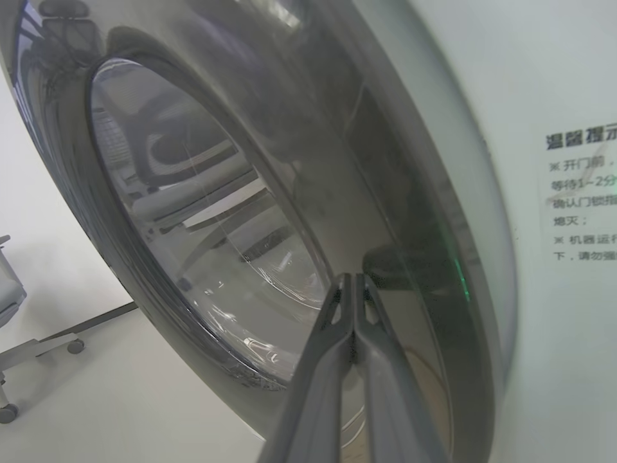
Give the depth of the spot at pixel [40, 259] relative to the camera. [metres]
About 1.48 meters from the camera.
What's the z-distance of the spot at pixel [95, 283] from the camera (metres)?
Roughly 1.56 meters from the viewpoint.
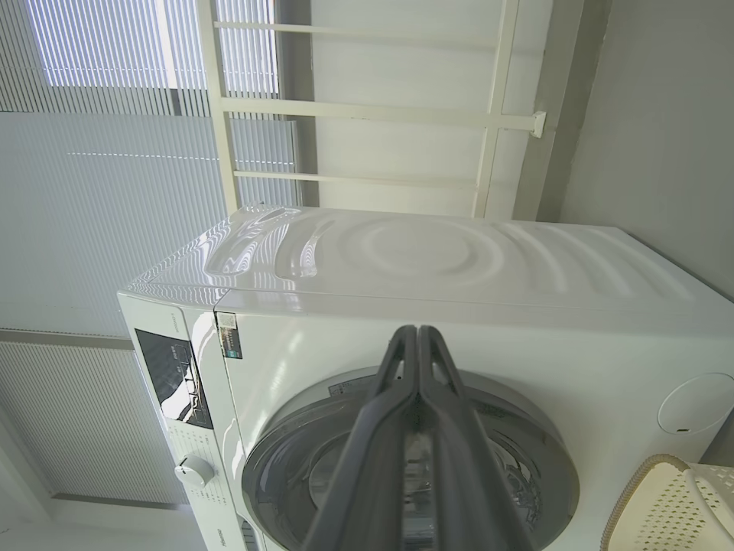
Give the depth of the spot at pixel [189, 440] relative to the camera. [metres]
About 0.54 meters from the camera.
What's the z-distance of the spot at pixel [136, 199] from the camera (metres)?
Roughly 1.13 meters from the viewpoint.
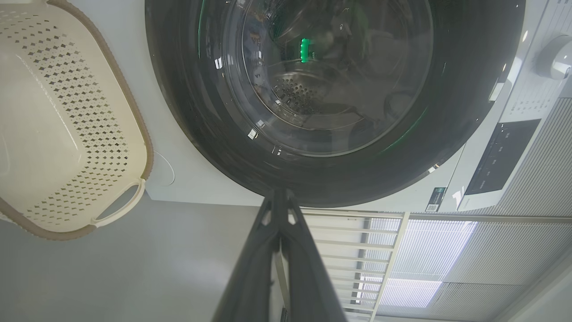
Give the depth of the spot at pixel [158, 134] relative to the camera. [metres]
About 0.42 meters from the camera.
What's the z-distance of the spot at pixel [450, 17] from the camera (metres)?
Roughly 0.25 meters from the viewpoint.
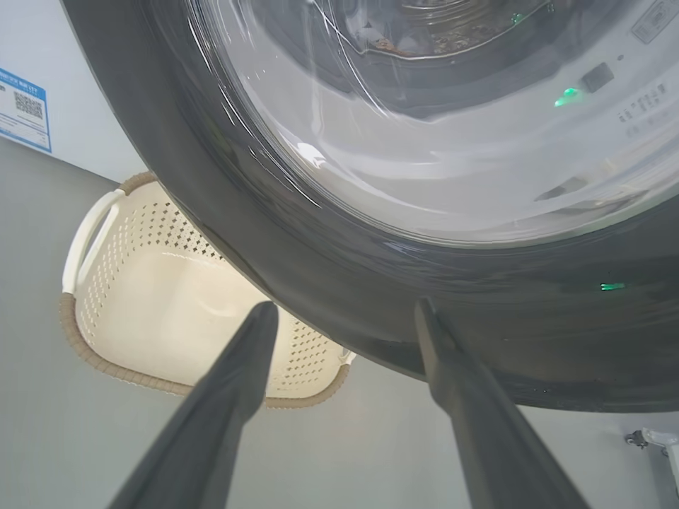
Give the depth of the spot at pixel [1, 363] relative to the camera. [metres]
About 0.31 meters from the camera.
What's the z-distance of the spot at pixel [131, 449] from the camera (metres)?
Roughly 0.35 meters from the viewpoint.
